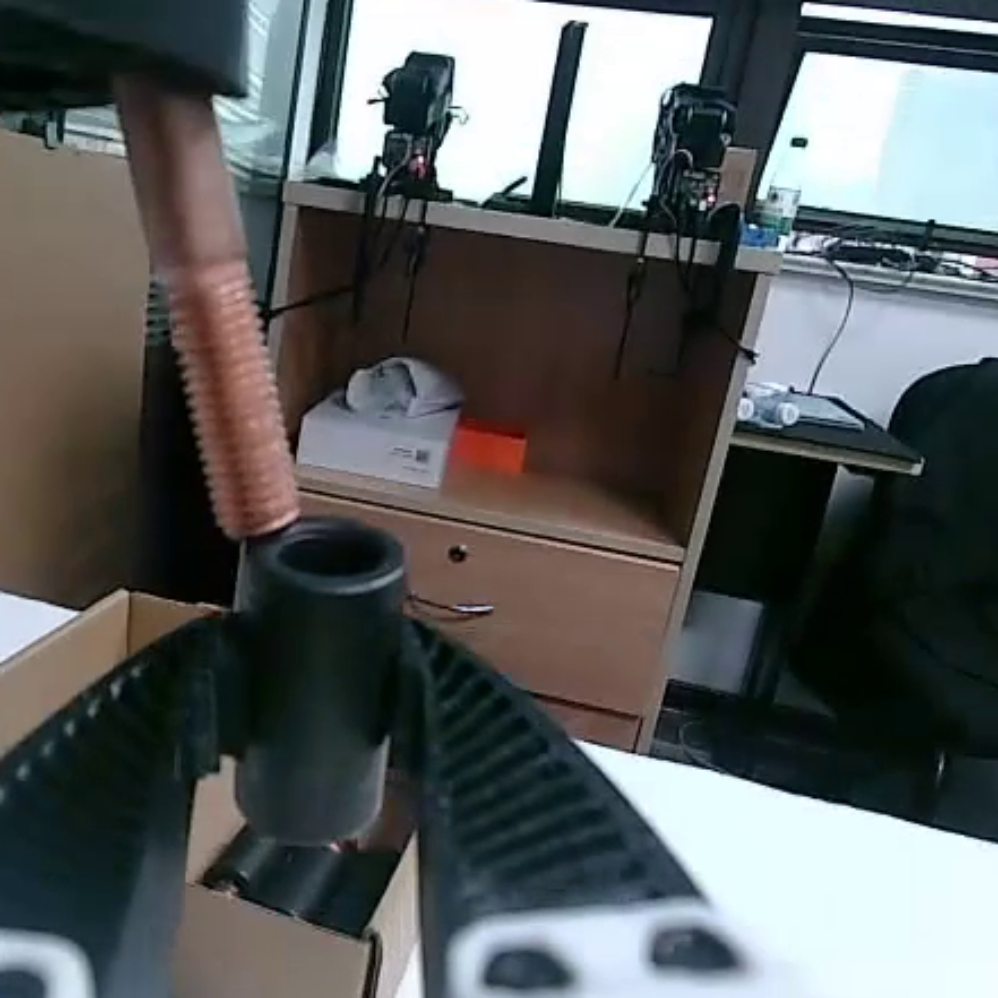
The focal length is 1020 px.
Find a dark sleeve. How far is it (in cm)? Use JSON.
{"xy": [320, 673], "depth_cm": 12.4}
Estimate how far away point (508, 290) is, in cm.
145.1
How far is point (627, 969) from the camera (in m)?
0.074
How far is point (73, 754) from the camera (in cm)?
10.2
